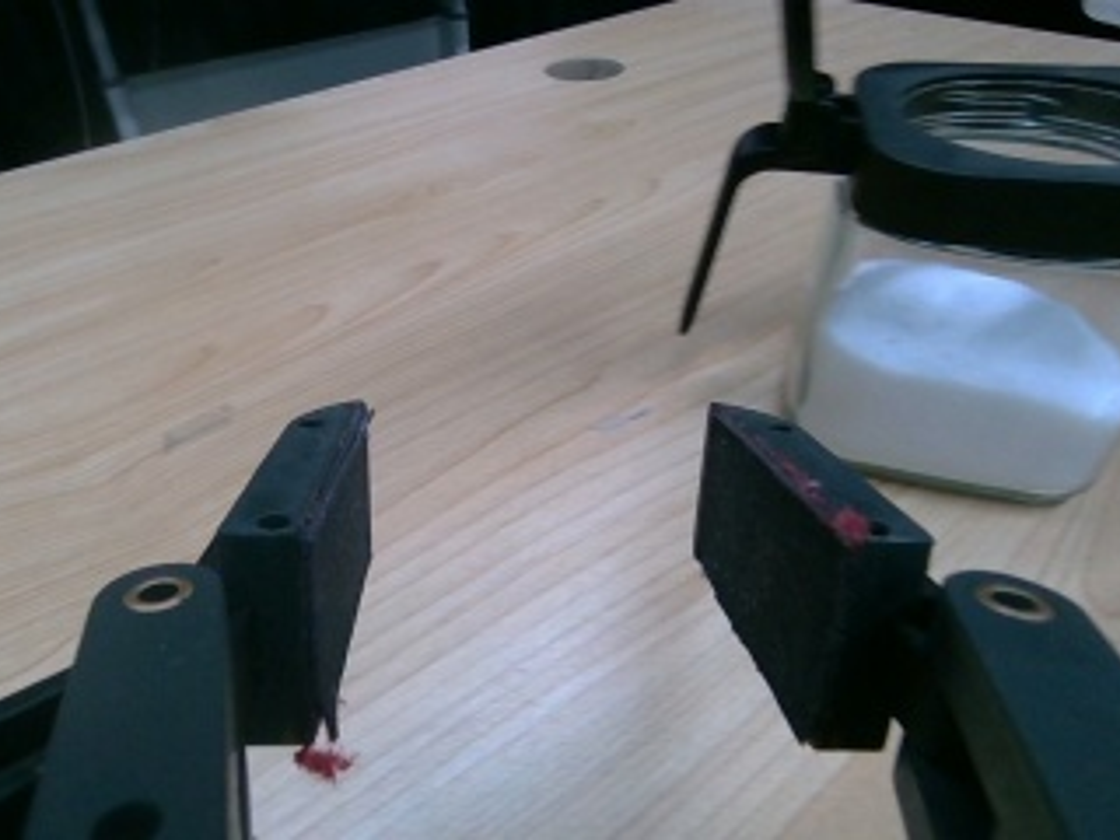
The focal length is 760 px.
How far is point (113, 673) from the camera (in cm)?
6.2
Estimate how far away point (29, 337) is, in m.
0.27
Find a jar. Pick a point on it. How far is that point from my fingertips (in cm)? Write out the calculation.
Where the fingertips would meet: pixel (527, 471), depth ≈ 11.4 cm
Jar: pixel (1006, 313), depth ≈ 16.1 cm
Forward = object depth - fingertip depth = 16.1 - 11.4 = 4.7 cm
Right of the fingertips ≈ 10.7 cm
Down from the fingertips ≈ -3.1 cm
Total distance = √(forward² + right² + down²) = √(4.7² + 10.7² + (-3.1)²) = 12.1 cm
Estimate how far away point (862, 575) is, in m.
0.07
